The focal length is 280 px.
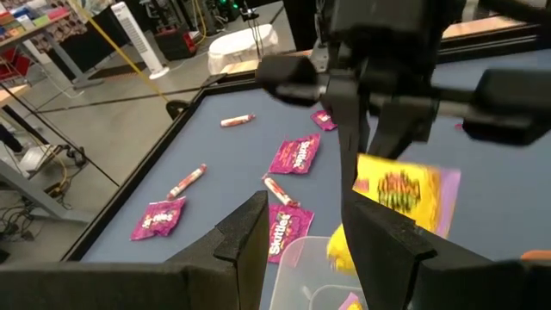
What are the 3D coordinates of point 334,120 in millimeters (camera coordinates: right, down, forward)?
(39, -25, 192)

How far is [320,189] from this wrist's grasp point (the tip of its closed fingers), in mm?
297

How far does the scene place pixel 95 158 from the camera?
260.2 cm

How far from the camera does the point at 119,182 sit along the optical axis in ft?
7.104

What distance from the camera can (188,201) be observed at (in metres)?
0.465

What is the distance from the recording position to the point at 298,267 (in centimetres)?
26.6

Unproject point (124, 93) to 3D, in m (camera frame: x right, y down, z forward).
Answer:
(-2.086, -0.875, 3.776)

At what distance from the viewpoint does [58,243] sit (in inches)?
72.21

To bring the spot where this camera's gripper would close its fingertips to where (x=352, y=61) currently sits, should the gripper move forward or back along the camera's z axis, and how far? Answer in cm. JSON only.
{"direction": "forward", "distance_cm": 7.9}

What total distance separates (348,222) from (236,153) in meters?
0.441

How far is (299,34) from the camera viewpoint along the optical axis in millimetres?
1519

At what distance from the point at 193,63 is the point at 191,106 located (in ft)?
11.438

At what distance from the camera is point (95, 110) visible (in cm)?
361.4

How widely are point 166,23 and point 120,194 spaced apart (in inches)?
169.68

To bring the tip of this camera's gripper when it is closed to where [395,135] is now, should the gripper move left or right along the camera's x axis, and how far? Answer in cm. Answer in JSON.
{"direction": "right", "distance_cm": 6.4}

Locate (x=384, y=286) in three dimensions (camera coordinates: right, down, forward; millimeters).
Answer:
(27, 33, 71)

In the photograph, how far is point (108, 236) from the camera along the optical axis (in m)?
0.460

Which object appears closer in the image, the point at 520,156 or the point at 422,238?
the point at 422,238

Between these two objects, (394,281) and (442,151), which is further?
(442,151)

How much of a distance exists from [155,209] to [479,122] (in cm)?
45.6

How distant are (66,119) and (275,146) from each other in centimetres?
427.8

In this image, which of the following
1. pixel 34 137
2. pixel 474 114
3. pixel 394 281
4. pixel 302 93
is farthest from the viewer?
pixel 34 137

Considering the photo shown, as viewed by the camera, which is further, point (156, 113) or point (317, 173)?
point (156, 113)

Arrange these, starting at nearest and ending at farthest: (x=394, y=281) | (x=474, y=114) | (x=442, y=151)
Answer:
(x=394, y=281), (x=474, y=114), (x=442, y=151)

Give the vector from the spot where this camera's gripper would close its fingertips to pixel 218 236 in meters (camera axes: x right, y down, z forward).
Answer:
(-0.025, 0.000, -0.042)

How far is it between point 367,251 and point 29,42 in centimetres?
551.3

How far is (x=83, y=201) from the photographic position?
2.126 m
